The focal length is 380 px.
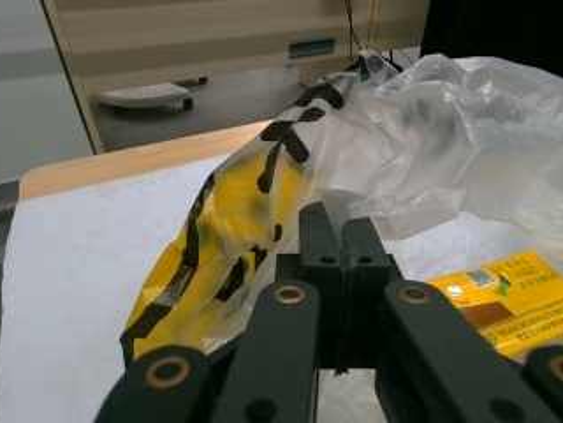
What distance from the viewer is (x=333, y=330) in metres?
0.081

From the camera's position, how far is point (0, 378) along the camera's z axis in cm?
23.7

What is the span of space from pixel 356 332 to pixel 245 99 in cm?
205.8

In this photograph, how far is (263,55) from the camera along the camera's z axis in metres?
1.490

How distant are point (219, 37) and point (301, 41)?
33.7cm

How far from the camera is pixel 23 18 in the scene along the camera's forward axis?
108.5 cm

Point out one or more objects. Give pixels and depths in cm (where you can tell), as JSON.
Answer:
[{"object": "yellow box", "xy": [525, 298], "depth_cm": 15.2}, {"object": "bag", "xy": [481, 133]}]

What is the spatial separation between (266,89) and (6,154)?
1310 millimetres

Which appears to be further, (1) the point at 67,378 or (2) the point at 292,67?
(2) the point at 292,67

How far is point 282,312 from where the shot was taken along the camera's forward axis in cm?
6.7

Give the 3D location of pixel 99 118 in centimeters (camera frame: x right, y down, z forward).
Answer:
(-87.0, -44.2, 184.2)

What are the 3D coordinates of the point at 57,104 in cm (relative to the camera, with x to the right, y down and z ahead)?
(-72.3, -34.4, 124.3)

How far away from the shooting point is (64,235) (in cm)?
33.8

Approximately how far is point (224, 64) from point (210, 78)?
852 mm

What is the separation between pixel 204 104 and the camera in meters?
1.971

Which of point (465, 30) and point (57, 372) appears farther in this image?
point (465, 30)

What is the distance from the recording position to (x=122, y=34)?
125.5 centimetres

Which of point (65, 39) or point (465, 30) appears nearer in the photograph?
point (65, 39)
